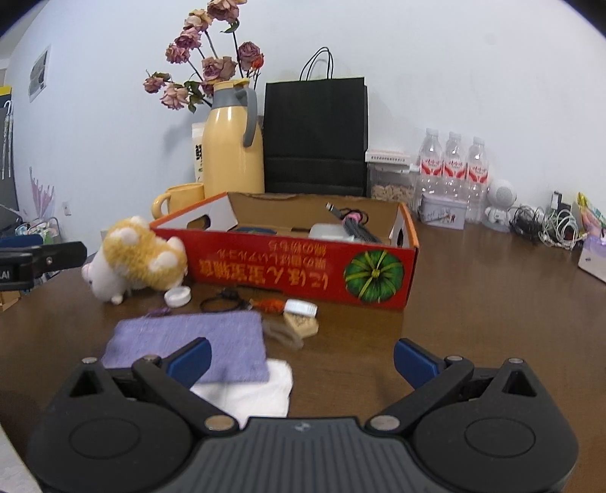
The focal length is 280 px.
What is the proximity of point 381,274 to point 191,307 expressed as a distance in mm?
200

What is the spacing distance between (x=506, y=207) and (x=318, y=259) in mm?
600

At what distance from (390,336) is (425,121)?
0.617 metres

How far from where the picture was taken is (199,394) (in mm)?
169

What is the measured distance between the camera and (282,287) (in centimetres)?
30.4

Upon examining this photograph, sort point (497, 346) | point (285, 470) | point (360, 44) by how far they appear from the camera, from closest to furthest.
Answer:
1. point (285, 470)
2. point (497, 346)
3. point (360, 44)

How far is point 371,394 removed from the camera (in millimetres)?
187

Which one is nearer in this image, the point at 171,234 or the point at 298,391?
the point at 298,391

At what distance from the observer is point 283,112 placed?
603 millimetres

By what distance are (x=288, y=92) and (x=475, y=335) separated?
638 millimetres

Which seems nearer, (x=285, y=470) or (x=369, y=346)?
(x=285, y=470)

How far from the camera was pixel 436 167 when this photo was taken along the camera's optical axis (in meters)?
0.601

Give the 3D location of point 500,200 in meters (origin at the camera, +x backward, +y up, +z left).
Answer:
(-0.565, 0.184, -0.492)

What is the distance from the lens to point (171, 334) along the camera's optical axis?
222 mm

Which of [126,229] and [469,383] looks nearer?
[469,383]

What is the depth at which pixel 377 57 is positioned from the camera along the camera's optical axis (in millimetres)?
556

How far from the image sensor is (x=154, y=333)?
220 millimetres

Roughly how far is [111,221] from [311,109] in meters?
1.057

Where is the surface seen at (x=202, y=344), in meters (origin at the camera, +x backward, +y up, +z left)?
(-0.119, -0.032, 0.046)

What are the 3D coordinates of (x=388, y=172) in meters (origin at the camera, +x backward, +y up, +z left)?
(-0.571, 0.222, -0.185)

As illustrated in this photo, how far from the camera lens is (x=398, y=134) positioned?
2.096ft

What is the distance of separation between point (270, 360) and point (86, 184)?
1442 mm

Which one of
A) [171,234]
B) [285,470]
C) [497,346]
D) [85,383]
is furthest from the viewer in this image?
[171,234]
